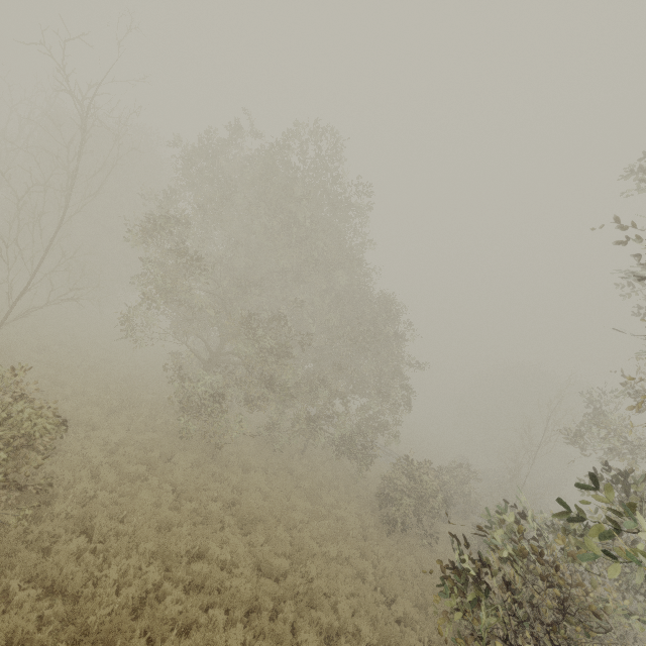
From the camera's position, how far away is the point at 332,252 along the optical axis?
675 inches

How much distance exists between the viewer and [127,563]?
25.0 feet

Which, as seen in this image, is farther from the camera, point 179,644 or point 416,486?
point 416,486

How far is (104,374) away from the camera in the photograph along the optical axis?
17906 mm

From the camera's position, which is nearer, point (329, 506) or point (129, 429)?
point (129, 429)

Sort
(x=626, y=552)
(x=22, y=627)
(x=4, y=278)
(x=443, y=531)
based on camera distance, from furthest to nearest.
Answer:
(x=4, y=278), (x=443, y=531), (x=22, y=627), (x=626, y=552)

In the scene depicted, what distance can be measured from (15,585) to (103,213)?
28607 millimetres

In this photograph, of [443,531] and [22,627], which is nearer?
[22,627]

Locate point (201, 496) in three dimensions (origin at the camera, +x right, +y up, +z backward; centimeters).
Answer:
(-433, -617, -1151)

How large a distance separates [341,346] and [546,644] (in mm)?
14100

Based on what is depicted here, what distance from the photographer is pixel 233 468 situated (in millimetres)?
14297

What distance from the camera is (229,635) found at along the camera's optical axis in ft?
23.7

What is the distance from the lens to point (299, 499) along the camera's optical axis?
45.8 feet

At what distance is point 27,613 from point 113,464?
4.92 meters

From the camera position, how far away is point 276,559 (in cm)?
964

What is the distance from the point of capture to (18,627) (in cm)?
556

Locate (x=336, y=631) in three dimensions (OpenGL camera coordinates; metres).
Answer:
(0.37, -8.42, -8.82)

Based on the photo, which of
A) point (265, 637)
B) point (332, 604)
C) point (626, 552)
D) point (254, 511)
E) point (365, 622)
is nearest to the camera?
point (626, 552)

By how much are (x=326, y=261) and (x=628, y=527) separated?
14.6 metres

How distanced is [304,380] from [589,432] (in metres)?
14.7
